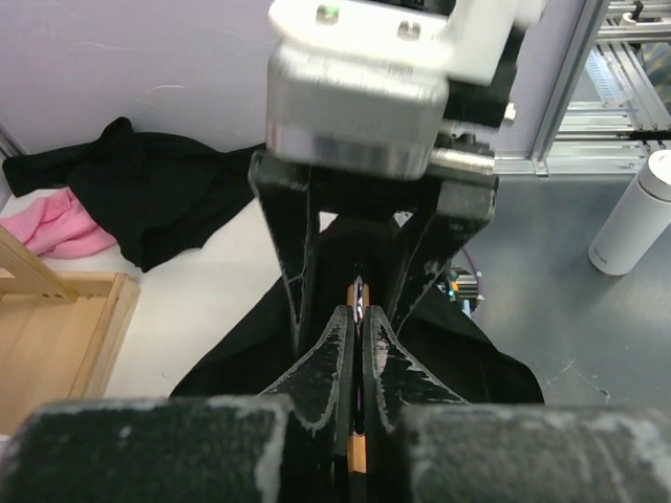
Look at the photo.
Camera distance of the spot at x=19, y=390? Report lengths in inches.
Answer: 26.2 in
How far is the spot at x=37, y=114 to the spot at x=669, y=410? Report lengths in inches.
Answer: 44.1 in
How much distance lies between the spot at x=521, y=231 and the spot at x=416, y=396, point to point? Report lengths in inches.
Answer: 29.6 in
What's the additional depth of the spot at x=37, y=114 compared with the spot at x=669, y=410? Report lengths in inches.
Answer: 11.2 in
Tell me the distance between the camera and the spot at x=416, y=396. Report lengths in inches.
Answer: 2.9 in
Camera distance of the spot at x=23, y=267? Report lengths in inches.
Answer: 25.9 in
